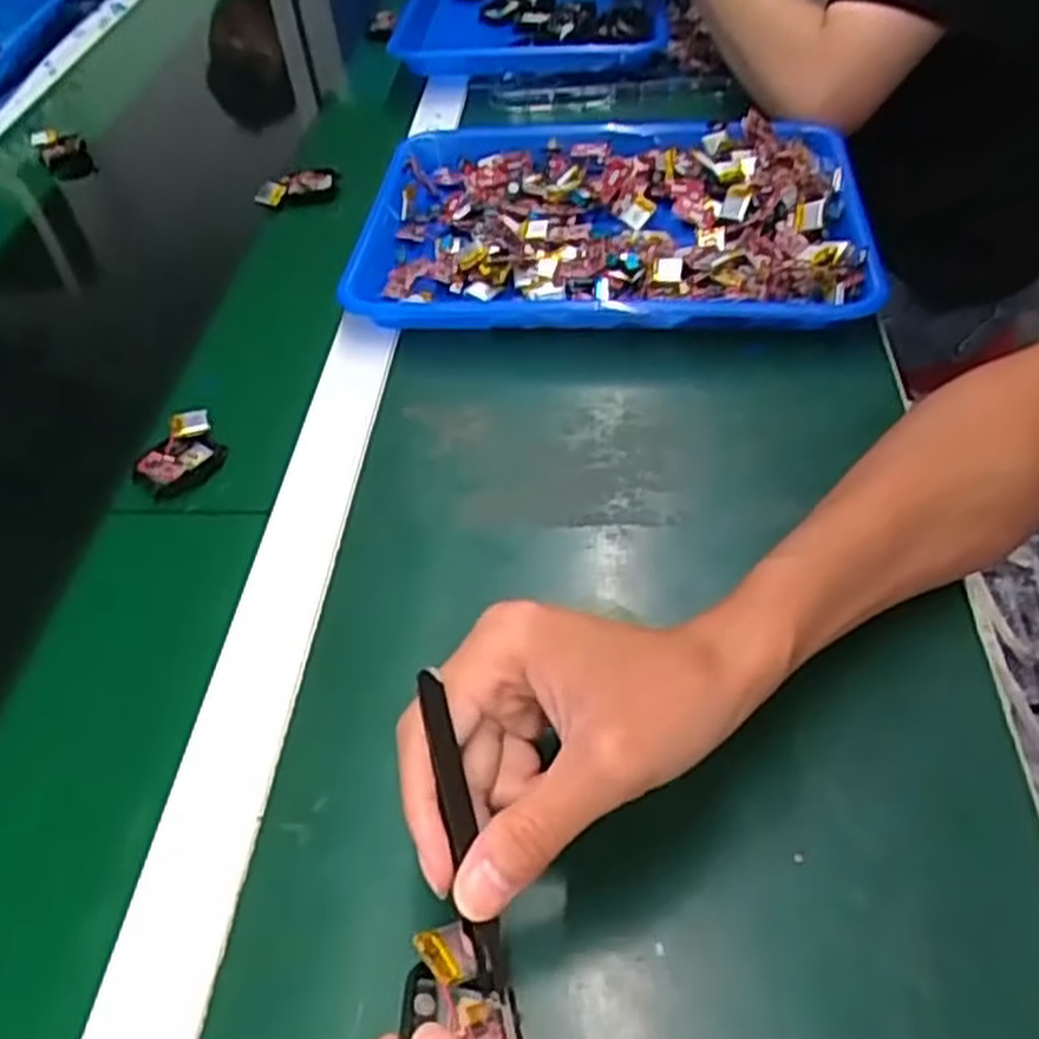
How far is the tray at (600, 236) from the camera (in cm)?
63.6
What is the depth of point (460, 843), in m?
0.295
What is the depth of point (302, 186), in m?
0.727
